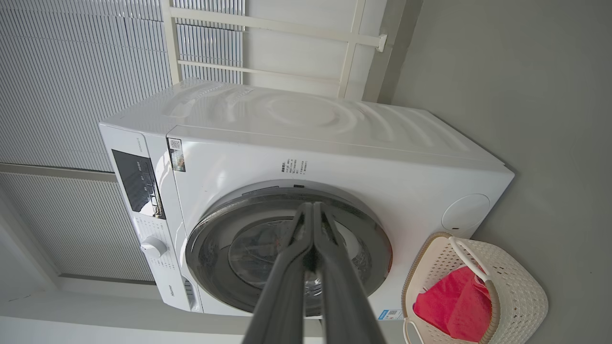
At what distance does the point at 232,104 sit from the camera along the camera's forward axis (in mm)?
588

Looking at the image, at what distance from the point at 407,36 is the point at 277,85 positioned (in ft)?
2.126

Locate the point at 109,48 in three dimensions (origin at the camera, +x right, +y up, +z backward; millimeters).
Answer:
(-984, 725, -1134)

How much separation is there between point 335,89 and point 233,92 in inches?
29.81

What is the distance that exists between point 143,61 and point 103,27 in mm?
225

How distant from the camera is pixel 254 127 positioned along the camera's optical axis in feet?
1.587

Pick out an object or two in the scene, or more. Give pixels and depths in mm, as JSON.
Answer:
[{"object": "white front-loading washing machine", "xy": [335, 143], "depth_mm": 470}, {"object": "white railing", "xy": [287, 26], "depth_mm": 1100}]

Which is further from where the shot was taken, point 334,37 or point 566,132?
point 334,37

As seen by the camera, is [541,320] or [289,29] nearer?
[541,320]

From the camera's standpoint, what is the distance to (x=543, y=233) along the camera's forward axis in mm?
421

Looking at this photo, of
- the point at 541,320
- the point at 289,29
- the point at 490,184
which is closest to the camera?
the point at 541,320

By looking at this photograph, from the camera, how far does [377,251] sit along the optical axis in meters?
0.515

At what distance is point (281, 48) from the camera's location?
3.833ft

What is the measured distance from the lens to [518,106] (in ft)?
1.621

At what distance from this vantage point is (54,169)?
1.437m

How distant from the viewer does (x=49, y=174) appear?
1.439 metres

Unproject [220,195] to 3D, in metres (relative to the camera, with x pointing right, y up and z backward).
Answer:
(-0.172, -0.008, -0.475)

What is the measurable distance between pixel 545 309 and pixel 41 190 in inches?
99.18
